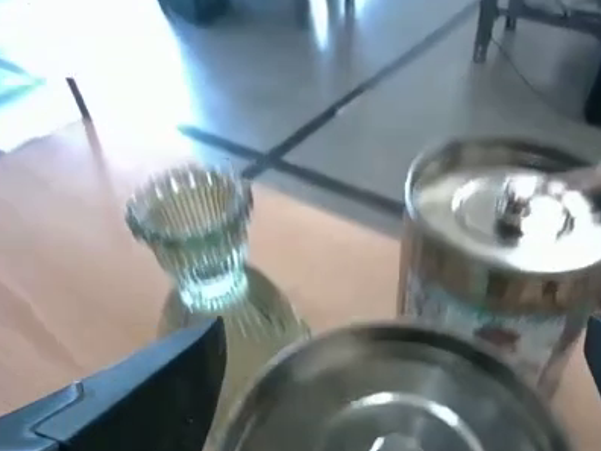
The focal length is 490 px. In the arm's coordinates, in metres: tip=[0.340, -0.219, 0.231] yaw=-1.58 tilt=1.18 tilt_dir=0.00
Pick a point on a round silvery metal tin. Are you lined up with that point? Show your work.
Round silvery metal tin: at (398, 430)
Where the gripper would land, going straight down: (418, 362)
Gap right in the image ≈ -0.005 m
Gap up in the image ≈ -0.016 m
Image right, in the arm's axes = (cos(yaw), sin(yaw)) = (cos(-1.58), sin(-1.58)) = (-0.009, -1.000)
Image up, in the arm's axes = (-sin(yaw), cos(yaw)) = (1.000, -0.009)
Move = gap right · image right + gap up · image up = -0.005 · (-0.009, -1.000) + (-0.016) · (1.000, -0.009) = (-0.016, 0.005) m
Target = tip + move = (0.340, -0.219) + (-0.016, 0.005) = (0.324, -0.214) m
Distance to move = √((-0.016)² + 0.005²) = 0.017 m
Lined up (within 0.02 m)? 0.017 < 0.02, so yes
